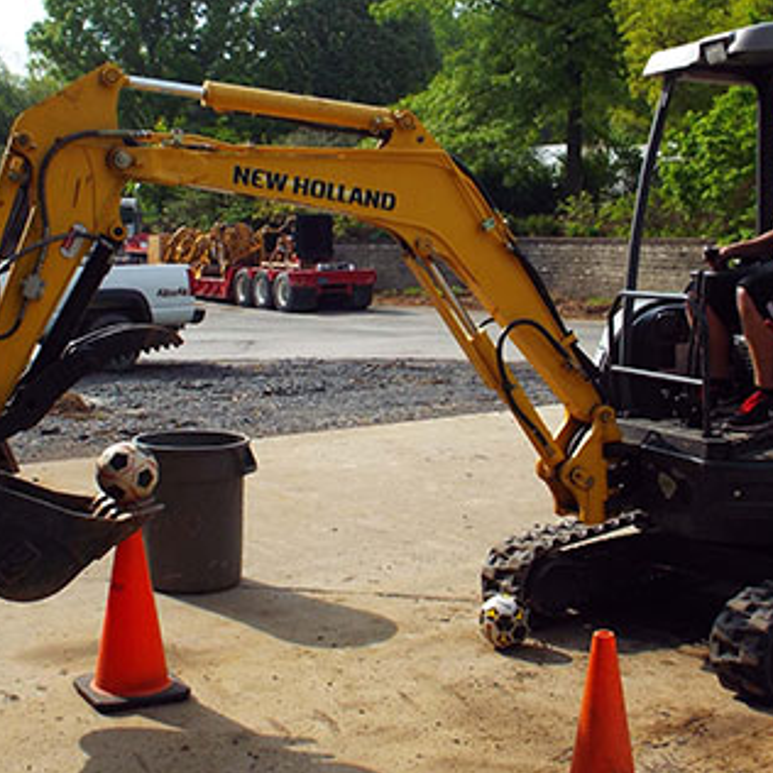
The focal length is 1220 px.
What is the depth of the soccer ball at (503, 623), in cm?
576.0
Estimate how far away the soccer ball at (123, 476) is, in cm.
484.8
